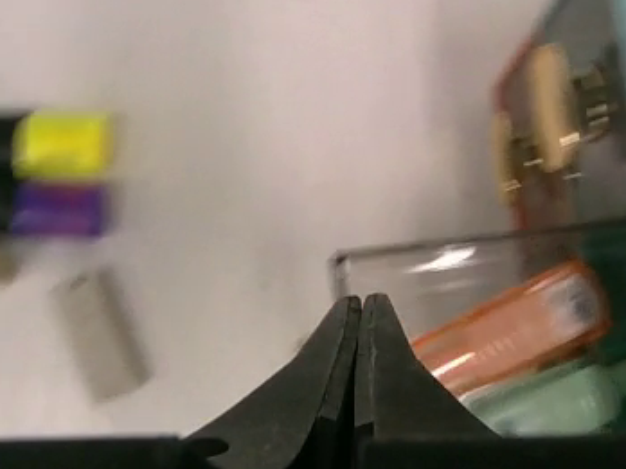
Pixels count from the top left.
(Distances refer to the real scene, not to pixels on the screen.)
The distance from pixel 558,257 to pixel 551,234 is 0.4 in.
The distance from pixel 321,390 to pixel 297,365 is 0.5 in.
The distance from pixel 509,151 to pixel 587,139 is 2.7 in.
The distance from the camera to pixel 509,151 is 11.0 in.
